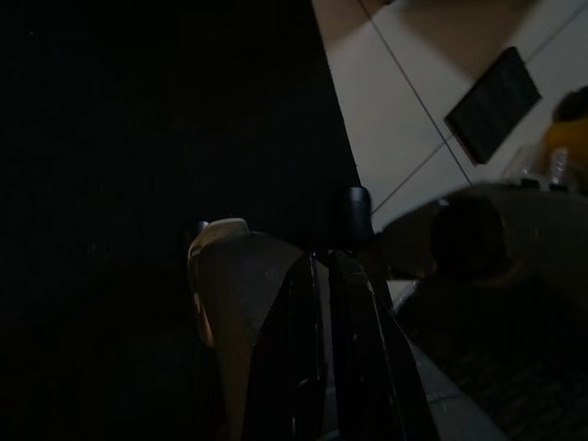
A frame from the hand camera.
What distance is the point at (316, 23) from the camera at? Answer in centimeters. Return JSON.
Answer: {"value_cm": 64}
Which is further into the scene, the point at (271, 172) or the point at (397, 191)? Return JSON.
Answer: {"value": "point at (397, 191)"}
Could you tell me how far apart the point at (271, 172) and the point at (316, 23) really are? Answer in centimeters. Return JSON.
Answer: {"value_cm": 27}
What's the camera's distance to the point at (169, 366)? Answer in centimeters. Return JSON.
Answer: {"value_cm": 59}
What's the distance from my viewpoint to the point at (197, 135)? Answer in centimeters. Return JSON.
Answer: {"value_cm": 58}
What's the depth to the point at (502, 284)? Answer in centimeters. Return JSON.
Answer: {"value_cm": 32}
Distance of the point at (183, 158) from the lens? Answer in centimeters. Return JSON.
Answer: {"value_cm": 57}
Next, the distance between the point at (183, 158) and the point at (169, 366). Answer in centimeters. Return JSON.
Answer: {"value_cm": 32}
